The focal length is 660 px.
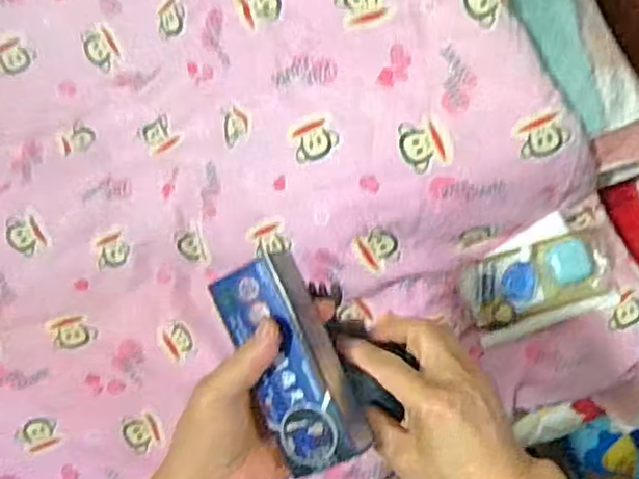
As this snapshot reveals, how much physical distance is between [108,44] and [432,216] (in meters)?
0.438

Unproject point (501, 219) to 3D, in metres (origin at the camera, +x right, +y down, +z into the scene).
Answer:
(0.203, -0.020, 0.714)

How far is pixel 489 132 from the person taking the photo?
0.652 metres

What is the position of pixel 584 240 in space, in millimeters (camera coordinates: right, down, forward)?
(297, 2, 704)

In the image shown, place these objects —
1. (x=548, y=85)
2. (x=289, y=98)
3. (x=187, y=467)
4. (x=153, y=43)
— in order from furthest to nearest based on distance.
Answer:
(x=153, y=43) > (x=289, y=98) > (x=548, y=85) > (x=187, y=467)

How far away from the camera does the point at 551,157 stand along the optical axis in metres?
0.658

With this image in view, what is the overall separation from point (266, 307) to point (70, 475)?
52.9cm

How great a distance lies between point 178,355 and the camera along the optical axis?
817 mm

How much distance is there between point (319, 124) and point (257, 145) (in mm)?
82

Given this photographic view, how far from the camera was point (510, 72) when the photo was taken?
2.104 ft

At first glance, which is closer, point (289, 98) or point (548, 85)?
point (548, 85)

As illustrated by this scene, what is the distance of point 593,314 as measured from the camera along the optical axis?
685 millimetres

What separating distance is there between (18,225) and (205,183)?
0.231 metres

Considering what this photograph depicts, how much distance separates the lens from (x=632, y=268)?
0.706 meters

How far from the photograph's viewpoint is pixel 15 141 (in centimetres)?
86.0

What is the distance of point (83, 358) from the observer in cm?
81.9

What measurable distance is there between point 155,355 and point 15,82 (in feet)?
1.191

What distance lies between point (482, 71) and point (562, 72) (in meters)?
0.085

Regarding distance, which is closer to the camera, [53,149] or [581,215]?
[581,215]

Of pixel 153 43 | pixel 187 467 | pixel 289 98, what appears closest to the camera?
pixel 187 467

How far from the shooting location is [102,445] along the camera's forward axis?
81.5cm

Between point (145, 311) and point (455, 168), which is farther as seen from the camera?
point (145, 311)

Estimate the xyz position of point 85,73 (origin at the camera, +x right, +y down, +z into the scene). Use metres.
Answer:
(-0.267, -0.190, 0.860)
